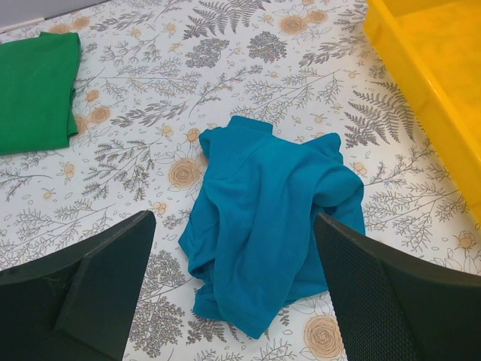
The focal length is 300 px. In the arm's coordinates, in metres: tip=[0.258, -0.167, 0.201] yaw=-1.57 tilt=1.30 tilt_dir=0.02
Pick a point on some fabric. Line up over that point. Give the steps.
Fabric: pixel (248, 241)
Spot straight below the gripper: (241, 260)
Gap right in the image ≈ 0.006 m
Gap up in the image ≈ 0.015 m
Image right, in the arm's axes = (cos(yaw), sin(yaw)) = (cos(-1.57), sin(-1.57)) = (0.001, -1.000)
Image up, in the arm's axes = (-sin(yaw), cos(yaw)) = (1.000, 0.001)
Move = gap right × image right + gap up × image up = 0.006 × (0.001, -1.000) + 0.015 × (1.000, 0.001) = (0.015, -0.006) m
Goal = tip + move = (0.258, -0.167) + (0.015, -0.006) = (0.273, -0.173) m
Length of the move = √(0.015² + (-0.006)²) = 0.016 m
Already lined up (within 0.02 m)? 0.016 < 0.02, so yes
